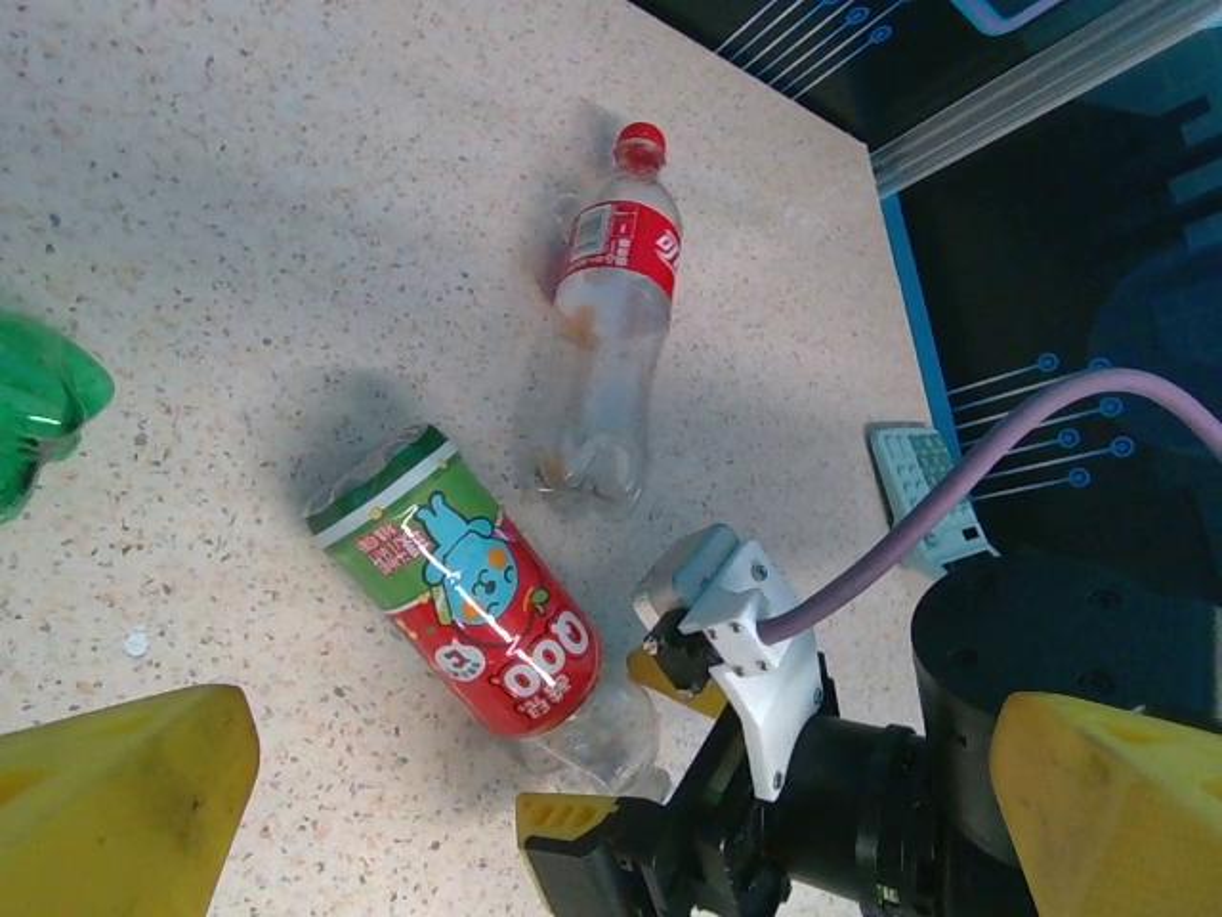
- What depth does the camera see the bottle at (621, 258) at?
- around 0.376 m
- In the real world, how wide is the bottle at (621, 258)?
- around 0.061 m
